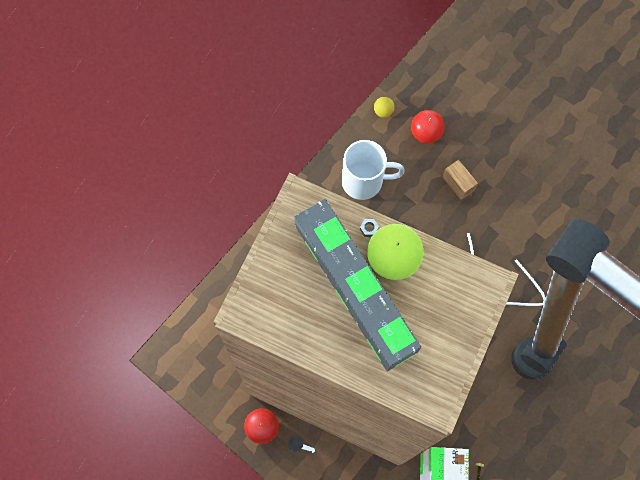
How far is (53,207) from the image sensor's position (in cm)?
269.9

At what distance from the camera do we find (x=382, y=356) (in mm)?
1043

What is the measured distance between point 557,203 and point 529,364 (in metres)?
0.342

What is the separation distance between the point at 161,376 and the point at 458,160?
677 millimetres

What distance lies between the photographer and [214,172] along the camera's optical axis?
2.733 meters

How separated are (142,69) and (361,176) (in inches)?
49.60

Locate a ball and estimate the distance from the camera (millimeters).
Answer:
(384, 107), 1801 millimeters

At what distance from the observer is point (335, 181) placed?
5.896 ft

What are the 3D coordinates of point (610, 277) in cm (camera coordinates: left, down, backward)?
(-35.8, 4.6, -116.0)

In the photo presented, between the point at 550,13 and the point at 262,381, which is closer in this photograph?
the point at 262,381

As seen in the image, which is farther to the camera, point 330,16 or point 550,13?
point 330,16

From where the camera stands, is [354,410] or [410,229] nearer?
[410,229]

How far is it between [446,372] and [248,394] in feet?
2.220

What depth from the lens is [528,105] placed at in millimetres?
1845

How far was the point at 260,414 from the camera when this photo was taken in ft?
5.315

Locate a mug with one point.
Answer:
[366,166]

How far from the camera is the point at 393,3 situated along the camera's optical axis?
2.895 metres

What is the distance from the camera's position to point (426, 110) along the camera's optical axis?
1.792 m

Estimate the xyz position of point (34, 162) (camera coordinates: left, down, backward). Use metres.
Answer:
(0.831, -0.226, -2.737)
